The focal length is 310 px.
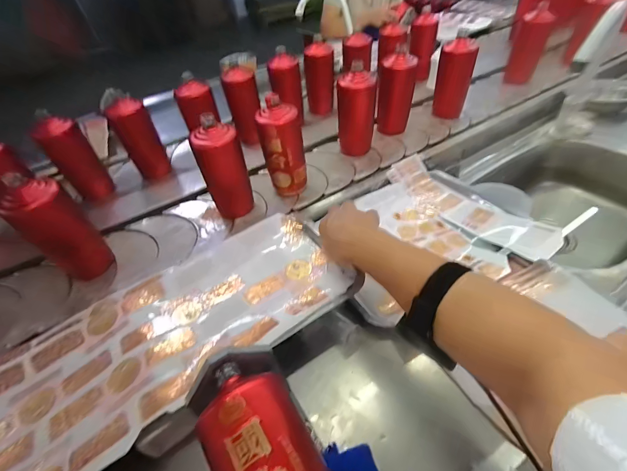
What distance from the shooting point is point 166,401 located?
0.335 meters

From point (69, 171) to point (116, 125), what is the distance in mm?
138

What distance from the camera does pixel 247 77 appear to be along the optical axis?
2.478ft

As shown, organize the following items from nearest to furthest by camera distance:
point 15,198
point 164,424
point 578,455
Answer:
point 578,455 → point 164,424 → point 15,198

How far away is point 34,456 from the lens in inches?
12.88

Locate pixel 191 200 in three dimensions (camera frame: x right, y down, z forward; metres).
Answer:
(-0.265, -0.075, 0.668)

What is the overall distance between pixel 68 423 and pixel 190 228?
349 mm

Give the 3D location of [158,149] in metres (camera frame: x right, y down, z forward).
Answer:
(-0.373, -0.207, 0.740)

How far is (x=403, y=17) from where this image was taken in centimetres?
129.4

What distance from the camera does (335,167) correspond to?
718 millimetres

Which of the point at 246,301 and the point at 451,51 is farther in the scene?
the point at 451,51

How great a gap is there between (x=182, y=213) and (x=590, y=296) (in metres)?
0.703

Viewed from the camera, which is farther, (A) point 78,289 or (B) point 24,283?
(B) point 24,283

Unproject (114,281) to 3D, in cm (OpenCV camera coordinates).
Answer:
(-33.7, 7.8, 52.1)

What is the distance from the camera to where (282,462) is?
0.235 metres

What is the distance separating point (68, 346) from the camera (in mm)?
410

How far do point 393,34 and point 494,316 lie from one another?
2.999ft

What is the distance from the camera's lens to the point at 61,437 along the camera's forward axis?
33.6cm

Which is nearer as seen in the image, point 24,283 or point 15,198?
point 15,198

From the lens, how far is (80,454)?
0.316 m

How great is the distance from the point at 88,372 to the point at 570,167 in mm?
987

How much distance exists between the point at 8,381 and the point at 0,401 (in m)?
0.022

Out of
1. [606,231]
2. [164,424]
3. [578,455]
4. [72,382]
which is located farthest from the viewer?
[606,231]
